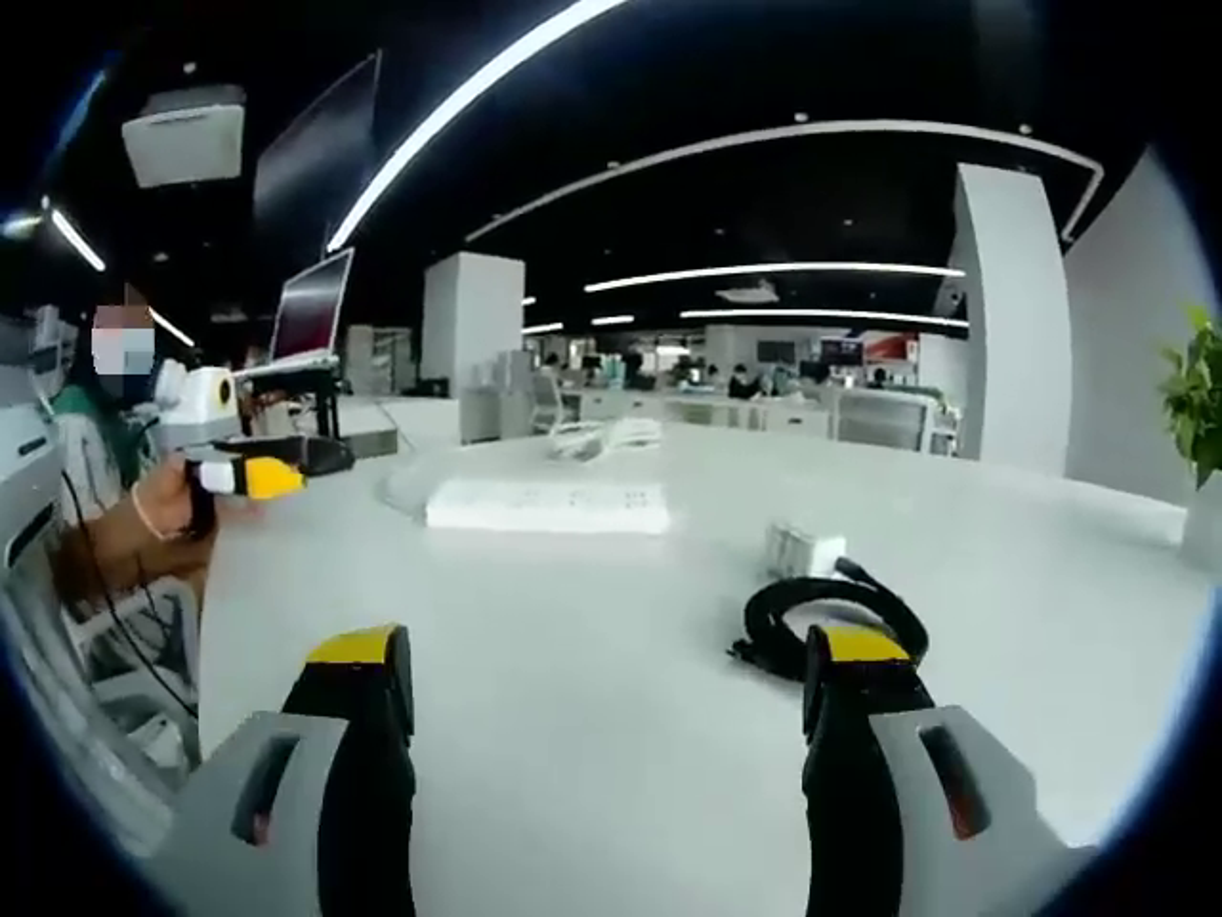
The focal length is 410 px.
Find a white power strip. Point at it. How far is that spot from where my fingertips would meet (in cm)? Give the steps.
Where the fingertips would meet: at (641, 621), depth ≈ 12.8 cm
White power strip: at (575, 507), depth ≈ 32.5 cm
Forward = object depth − fingertip depth = 32.5 − 12.8 = 19.7 cm
Right of the fingertips ≈ -3.7 cm
Down from the fingertips ≈ -1.5 cm
Total distance = √(forward² + right² + down²) = √(19.7² + (-3.7)² + (-1.5)²) = 20.1 cm
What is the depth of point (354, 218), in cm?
293.9
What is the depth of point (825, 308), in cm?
486.8
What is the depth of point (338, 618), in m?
0.183
